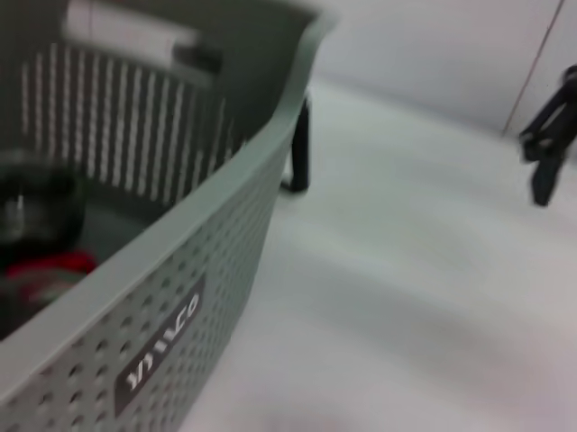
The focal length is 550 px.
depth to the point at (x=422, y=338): 0.37 metres.
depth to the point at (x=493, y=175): 0.67 metres.
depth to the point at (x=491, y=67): 0.79 metres.
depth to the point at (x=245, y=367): 0.31 metres.
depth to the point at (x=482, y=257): 0.49 metres.
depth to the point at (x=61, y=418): 0.14 metres.
